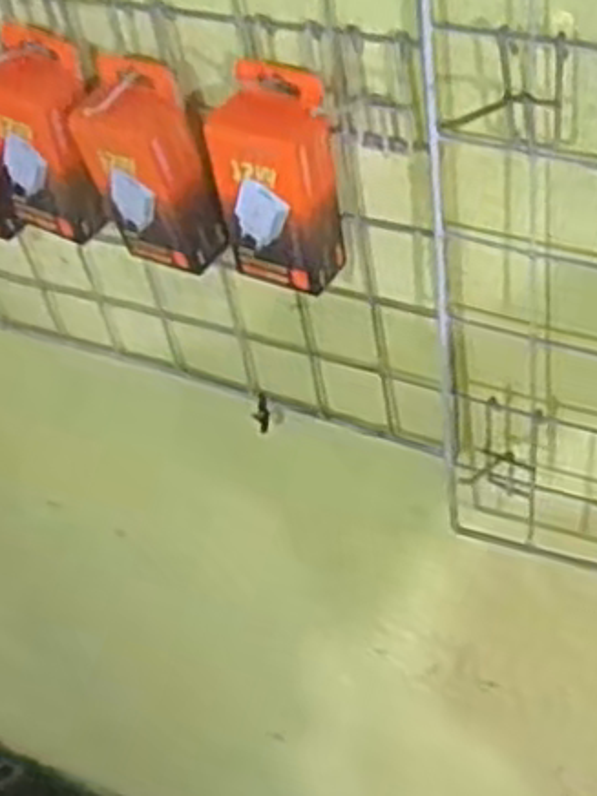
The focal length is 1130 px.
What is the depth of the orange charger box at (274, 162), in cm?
63.4
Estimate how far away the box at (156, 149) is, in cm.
66.5
